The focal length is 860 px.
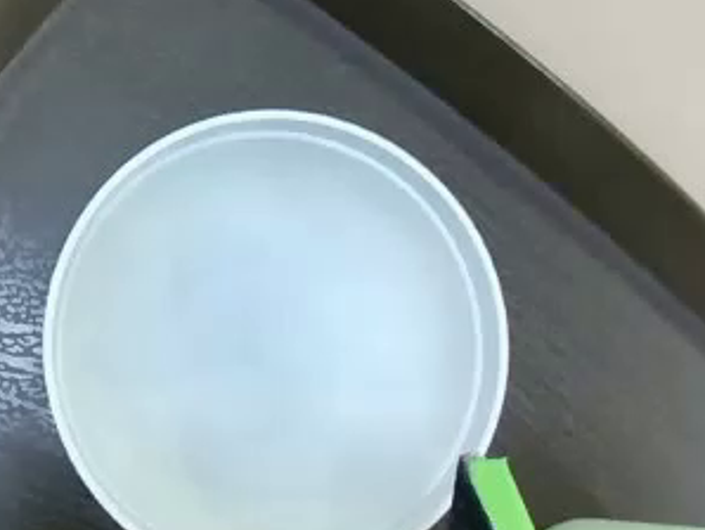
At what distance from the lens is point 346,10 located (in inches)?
10.70

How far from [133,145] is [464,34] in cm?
11.0

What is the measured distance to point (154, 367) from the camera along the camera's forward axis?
226mm

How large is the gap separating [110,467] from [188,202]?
2.73 inches

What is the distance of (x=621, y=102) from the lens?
0.309m

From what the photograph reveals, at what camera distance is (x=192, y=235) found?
225 mm

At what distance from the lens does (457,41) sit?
0.268 m

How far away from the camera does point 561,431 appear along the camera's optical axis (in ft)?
0.914

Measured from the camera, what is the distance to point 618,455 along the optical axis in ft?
0.933

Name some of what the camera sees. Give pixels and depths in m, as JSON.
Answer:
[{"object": "greyish white bowl", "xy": [266, 339], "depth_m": 0.235}]

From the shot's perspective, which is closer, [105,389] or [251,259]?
[105,389]

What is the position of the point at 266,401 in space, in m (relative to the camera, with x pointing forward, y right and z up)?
(0.235, -0.023, -0.038)

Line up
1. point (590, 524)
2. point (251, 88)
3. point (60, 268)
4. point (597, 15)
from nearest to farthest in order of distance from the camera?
1. point (60, 268)
2. point (590, 524)
3. point (251, 88)
4. point (597, 15)

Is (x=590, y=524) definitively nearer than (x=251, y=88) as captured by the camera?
Yes

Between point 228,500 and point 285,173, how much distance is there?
8.6 centimetres

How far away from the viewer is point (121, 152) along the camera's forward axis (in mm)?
247

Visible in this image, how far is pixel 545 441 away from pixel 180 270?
0.437 feet

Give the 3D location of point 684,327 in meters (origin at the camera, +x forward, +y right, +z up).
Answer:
(0.300, 0.123, -0.023)
